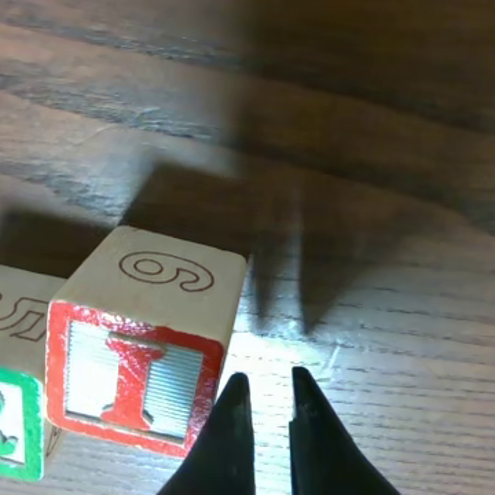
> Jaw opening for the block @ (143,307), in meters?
0.030
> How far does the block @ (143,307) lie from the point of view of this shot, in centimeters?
7.8
